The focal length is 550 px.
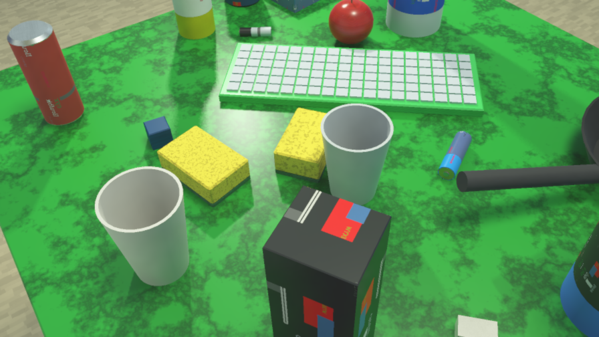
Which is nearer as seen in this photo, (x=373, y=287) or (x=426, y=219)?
(x=373, y=287)

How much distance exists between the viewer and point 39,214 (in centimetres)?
63.9

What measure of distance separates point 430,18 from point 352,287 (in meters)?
0.619

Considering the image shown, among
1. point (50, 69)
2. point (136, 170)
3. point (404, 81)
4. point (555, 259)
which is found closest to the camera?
point (136, 170)

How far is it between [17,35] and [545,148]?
66.0cm

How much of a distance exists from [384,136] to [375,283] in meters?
0.238

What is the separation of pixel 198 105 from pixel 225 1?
0.276 metres

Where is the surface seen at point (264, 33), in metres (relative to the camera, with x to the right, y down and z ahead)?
(-0.056, -0.215, 0.875)

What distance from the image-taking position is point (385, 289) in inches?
22.00

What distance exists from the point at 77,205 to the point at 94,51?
32.2 cm

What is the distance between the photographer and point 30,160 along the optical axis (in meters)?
0.701

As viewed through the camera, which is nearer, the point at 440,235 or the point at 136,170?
the point at 136,170

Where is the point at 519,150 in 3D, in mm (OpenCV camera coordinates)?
(276, -23, 692)

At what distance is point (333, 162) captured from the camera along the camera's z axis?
58.6cm

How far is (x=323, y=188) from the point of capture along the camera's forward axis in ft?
2.150

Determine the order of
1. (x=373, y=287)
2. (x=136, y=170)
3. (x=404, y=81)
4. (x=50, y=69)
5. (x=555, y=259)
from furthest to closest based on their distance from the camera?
(x=404, y=81)
(x=50, y=69)
(x=555, y=259)
(x=136, y=170)
(x=373, y=287)

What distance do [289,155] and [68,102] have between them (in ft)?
1.023

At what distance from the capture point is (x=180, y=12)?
2.802 ft

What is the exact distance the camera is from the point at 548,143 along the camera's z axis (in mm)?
698

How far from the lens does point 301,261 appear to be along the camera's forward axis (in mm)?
350

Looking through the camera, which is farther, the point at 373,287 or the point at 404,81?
the point at 404,81

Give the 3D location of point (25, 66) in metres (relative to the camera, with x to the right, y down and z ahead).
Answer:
(-0.335, -0.125, 0.674)

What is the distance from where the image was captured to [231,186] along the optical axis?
2.115 ft
